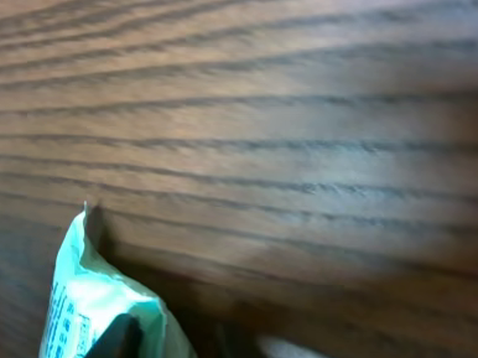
Question: how much to nudge the hand left or right for the packet at (95, 294)
Report lengths in inches.
Answer: left: 0.8

Question: Report the depth value at the packet at (95, 294). Report lengths in inches. Just the number.
Answer: 3.9

